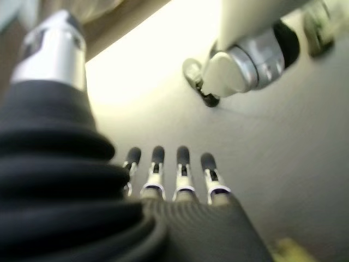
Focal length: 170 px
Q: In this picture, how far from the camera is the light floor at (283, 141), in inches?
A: 21.4in
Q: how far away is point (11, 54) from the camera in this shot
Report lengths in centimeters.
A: 41.2cm
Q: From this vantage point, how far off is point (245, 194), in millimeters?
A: 557mm
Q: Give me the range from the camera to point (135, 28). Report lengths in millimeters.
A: 540mm
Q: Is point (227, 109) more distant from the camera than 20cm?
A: yes
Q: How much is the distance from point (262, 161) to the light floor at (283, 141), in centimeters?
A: 8.5cm
